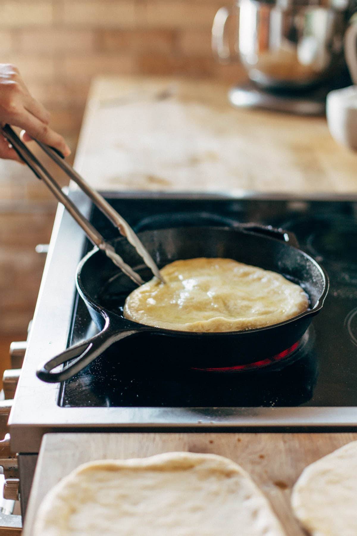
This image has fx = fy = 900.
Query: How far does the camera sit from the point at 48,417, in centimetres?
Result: 90.0 centimetres
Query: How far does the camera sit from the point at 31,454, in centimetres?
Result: 90.8 centimetres
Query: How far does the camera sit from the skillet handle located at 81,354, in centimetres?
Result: 91.2 centimetres
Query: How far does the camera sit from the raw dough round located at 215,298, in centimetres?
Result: 106.1 centimetres
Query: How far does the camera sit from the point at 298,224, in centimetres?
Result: 138.6 centimetres
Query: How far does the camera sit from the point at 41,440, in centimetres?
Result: 89.4 centimetres
